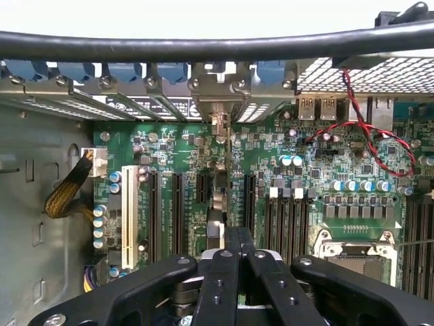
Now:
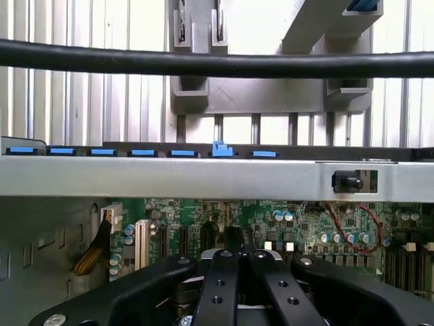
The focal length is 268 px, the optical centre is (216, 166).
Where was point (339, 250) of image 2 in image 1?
[354, 200]
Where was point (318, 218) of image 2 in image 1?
[330, 164]
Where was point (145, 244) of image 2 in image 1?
[133, 194]
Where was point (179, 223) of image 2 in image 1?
[172, 169]
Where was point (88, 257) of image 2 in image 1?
[61, 193]
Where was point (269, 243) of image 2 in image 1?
[275, 189]
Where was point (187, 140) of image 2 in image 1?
hidden
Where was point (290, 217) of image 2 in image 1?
[299, 162]
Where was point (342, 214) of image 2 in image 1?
[357, 159]
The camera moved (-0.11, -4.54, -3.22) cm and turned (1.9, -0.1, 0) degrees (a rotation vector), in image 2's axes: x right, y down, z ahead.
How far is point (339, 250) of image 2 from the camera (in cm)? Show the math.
Same point in image 1: (354, 200)
Lens distortion: small
Without the rotation = (354, 200) rotated by (-1.9, 0.1, 0) degrees = (355, 209)
Shift in y = 209 − 250 = -41 px
Pixels from centre = 209 − 166 = 43 px
Depth = (focal length × move down − pixels from centre × move ahead) / shift = (268 × (-4.54) − 43 × (-3.22)) / (-41) = (-1216.72 − (-138.46)) / (-41) = -1078.26 / (-41) = 26.3 cm
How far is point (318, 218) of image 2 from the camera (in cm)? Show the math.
Same point in image 1: (330, 164)
Lens distortion: small
Without the rotation = (330, 164) rotated by (-1.9, 0.1, 0) degrees = (331, 173)
Shift in y = 173 − 218 = -45 px
Pixels from centre = 173 − 166 = 7 px
Depth = (focal length × move down − pixels from centre × move ahead) / shift = (268 × (-4.54) − 7 × (-3.22)) / (-45) = (-1216.72 − (-22.54)) / (-45) = -1194.18 / (-45) = 26.5 cm
